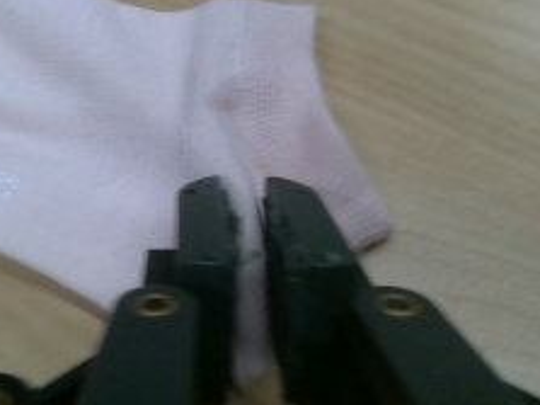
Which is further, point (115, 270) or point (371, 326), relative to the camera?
point (115, 270)

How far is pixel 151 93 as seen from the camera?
11.6 cm

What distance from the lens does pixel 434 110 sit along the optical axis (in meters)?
0.132

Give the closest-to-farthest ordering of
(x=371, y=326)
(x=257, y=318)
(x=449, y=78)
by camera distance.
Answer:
(x=371, y=326) → (x=257, y=318) → (x=449, y=78)

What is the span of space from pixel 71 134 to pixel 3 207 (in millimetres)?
22

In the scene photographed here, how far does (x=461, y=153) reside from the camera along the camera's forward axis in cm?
12.7

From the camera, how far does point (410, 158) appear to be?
12.6 cm

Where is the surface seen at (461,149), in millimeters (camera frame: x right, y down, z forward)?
(43, -12, 127)

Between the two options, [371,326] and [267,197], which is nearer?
[371,326]

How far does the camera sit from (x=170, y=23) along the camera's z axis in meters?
0.132

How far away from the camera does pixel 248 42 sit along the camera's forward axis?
0.115 m

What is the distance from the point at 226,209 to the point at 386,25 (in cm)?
8.2

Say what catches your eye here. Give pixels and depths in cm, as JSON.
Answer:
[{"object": "sock", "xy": [54, 110], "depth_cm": 11.8}]

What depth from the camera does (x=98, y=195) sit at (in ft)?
0.348

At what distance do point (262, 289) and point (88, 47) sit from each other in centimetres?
7.4

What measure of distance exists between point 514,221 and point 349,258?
6.0 cm

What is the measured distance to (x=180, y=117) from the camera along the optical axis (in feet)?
0.363

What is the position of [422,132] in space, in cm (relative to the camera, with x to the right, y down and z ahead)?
(3.5, -1.7, 12.9)
